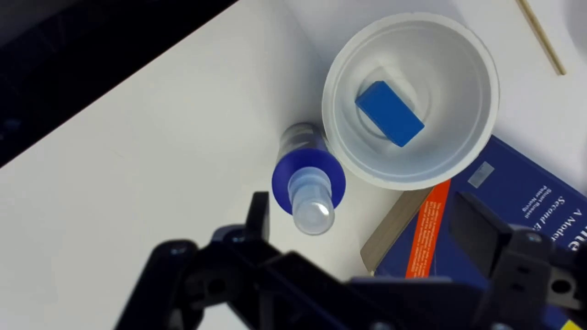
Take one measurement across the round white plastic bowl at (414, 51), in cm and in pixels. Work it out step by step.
True span ≈ 15.8 cm
Endpoints: (322, 101), (498, 101)
Span in pixels = 498 - 322 = 176 px
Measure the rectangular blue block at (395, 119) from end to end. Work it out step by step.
True span ≈ 6.6 cm
Endpoints: (367, 89), (412, 137)
Span in pixels = sqrt((412 - 367)^2 + (137 - 89)^2) = 66 px
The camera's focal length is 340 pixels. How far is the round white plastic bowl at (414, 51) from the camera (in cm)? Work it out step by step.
Distance from the camera = focal length * true span / span in pixels = 340 * 15.8 / 176 = 30.5 cm
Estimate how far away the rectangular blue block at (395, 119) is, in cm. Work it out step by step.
Distance from the camera = focal length * true span / span in pixels = 340 * 6.6 / 66 = 34.0 cm
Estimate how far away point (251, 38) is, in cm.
34.7
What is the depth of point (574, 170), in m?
0.38
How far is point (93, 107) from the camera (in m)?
0.36
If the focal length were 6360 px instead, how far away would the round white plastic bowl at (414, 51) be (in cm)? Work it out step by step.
Distance from the camera = focal length * true span / span in pixels = 6360 * 15.8 / 176 = 571.0 cm
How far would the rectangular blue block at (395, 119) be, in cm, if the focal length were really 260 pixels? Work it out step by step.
Distance from the camera = focal length * true span / span in pixels = 260 * 6.6 / 66 = 26.0 cm
